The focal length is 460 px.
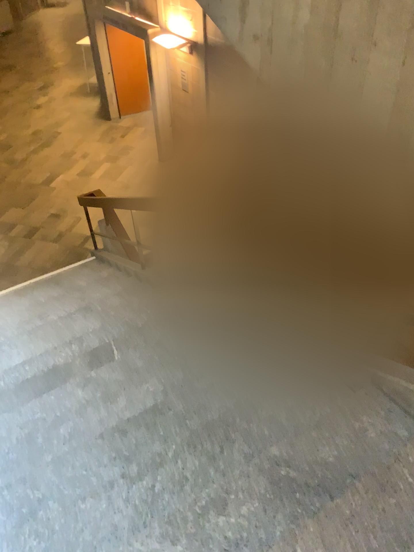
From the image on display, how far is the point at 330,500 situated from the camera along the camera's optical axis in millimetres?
1569

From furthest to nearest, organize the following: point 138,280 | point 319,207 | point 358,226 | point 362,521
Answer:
point 138,280, point 319,207, point 358,226, point 362,521

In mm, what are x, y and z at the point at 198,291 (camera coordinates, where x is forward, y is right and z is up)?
(3680, -62, -169)

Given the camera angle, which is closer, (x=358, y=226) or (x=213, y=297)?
(x=358, y=226)

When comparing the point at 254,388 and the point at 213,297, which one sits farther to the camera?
the point at 213,297

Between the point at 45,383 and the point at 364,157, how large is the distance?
7.70ft

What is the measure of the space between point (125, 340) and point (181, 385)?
0.91m

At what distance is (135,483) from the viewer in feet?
6.11

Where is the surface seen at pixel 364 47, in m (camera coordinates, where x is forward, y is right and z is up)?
(1.63, 0.56, 0.79)

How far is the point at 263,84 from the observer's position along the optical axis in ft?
7.21

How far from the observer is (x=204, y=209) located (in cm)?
262

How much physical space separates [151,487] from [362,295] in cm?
118

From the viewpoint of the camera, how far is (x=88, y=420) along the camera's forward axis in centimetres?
241

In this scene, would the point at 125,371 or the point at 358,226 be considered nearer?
the point at 358,226

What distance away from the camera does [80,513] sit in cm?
180

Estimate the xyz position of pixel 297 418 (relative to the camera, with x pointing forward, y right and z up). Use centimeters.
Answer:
(200, 40, -65)

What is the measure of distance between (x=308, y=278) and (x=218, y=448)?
0.92 metres

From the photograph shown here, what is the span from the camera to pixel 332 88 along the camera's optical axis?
1.83 m

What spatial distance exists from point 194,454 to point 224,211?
124 centimetres

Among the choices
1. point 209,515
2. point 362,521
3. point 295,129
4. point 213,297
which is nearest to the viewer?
point 362,521

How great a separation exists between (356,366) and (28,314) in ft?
11.4

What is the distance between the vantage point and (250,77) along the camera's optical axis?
231 cm

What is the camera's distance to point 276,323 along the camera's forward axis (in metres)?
2.64
